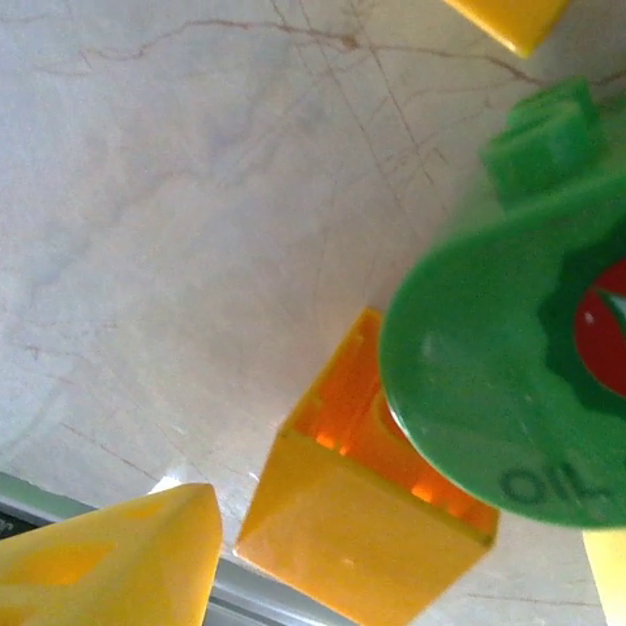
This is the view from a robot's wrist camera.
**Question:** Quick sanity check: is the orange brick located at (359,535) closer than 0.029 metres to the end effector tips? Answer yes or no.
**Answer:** Yes

